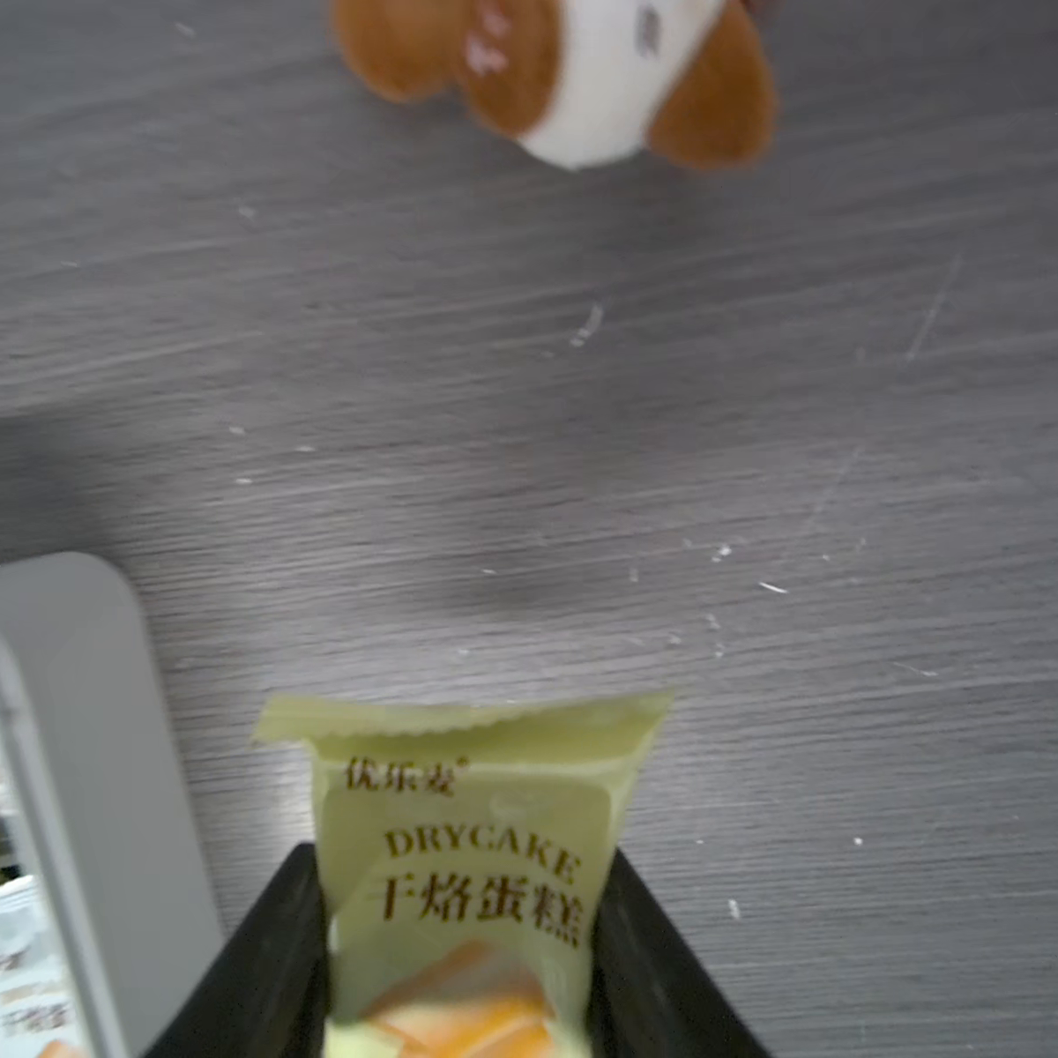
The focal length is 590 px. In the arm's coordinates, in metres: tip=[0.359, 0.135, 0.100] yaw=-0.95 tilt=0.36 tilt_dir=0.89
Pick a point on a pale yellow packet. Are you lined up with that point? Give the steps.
Pale yellow packet: at (472, 806)
Spot straight below the gripper: (479, 870)
Error right in the picture ≈ 0.001 m
Error up in the picture ≈ 0.022 m
Picture right, in the arm's axes = (cos(yaw), sin(yaw)) = (cos(-0.95), sin(-0.95)) = (0.582, -0.813)
Picture up, in the arm's axes = (-sin(yaw), cos(yaw)) = (0.813, 0.582)
Move = error right × picture right + error up × picture up = 0.001 × (0.582, -0.813) + 0.022 × (0.813, 0.582) = (0.018, 0.012) m
Goal = tip + move = (0.359, 0.135) + (0.018, 0.012) = (0.377, 0.147) m
Length of the move = √(0.018² + 0.012²) = 0.022 m
Lined up (within 0.02 m)? 0.022 ≥ 0.02, so no
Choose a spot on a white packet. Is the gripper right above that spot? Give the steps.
White packet: at (18, 997)
Spot straight below the gripper: (479, 870)
Error right in the picture ≈ -0.142 m
Error up in the picture ≈ -0.087 m
Picture right, in the arm's axes = (cos(yaw), sin(yaw)) = (cos(-0.95), sin(-0.95)) = (0.582, -0.813)
Picture up, in the arm's axes = (-sin(yaw), cos(yaw)) = (0.813, 0.582)
Move = error right × picture right + error up × picture up = -0.142 × (0.582, -0.813) + (-0.087) × (0.813, 0.582) = (-0.153, 0.065) m
Goal = tip + move = (0.359, 0.135) + (-0.153, 0.065) = (0.206, 0.200) m
Length of the move = √((-0.153)² + 0.065²) = 0.166 m
Lined up (within 0.02 m)? 0.166 ≥ 0.02, so no
